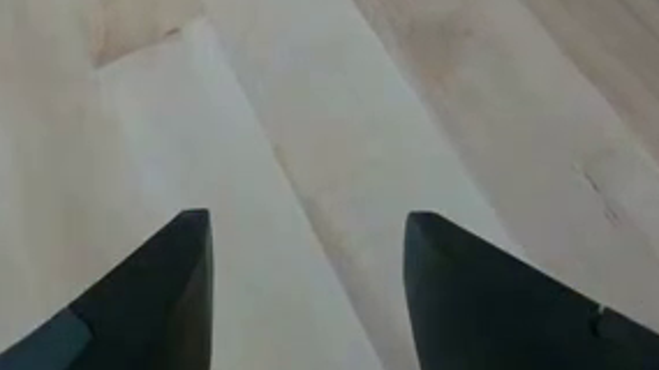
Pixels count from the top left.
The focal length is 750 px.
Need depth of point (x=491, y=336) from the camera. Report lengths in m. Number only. 0.08
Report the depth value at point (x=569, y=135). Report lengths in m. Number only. 0.22
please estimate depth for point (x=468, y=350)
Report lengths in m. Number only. 0.09
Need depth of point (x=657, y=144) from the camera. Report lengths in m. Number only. 0.21
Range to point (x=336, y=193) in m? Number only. 0.22
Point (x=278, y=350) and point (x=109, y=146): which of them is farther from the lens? point (x=109, y=146)
